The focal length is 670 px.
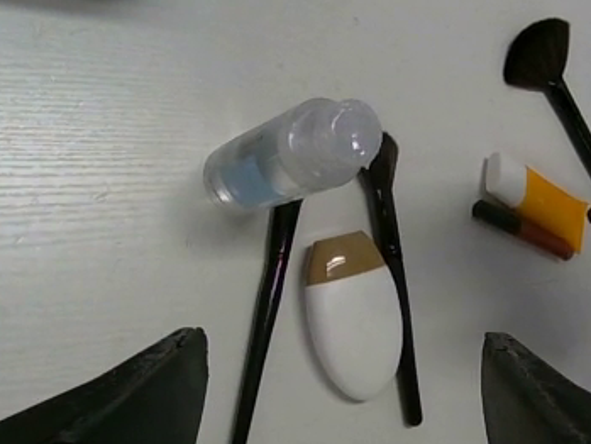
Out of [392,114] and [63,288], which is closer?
[63,288]

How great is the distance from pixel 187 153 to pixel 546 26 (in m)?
0.318

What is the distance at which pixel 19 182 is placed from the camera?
325mm

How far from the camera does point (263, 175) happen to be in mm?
317

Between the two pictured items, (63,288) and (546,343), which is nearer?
(63,288)

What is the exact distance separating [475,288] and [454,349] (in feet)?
0.156

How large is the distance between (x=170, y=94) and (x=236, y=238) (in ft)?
0.276

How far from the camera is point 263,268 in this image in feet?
1.250

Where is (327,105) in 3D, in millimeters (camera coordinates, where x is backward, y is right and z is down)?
(-290, 14, -49)

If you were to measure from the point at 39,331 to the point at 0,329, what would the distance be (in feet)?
0.054

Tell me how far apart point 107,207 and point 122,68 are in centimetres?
7.3

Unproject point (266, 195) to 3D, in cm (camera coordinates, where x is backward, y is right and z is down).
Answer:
(-32.9, -1.3, -1.2)

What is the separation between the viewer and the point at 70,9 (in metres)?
0.348

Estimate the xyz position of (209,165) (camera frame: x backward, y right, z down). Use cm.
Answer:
(-36.6, -4.5, -3.0)

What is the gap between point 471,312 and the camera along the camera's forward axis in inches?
18.06

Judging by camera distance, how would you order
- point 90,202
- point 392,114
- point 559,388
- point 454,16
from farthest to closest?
point 454,16 > point 392,114 > point 90,202 > point 559,388

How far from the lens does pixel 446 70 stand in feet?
1.563

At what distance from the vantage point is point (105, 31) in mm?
356

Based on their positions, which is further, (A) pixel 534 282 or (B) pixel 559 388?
(A) pixel 534 282

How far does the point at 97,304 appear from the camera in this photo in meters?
0.333

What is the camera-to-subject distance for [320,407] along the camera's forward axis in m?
0.388

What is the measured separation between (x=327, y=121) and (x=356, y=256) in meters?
0.126

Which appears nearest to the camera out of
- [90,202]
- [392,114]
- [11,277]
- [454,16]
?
[11,277]
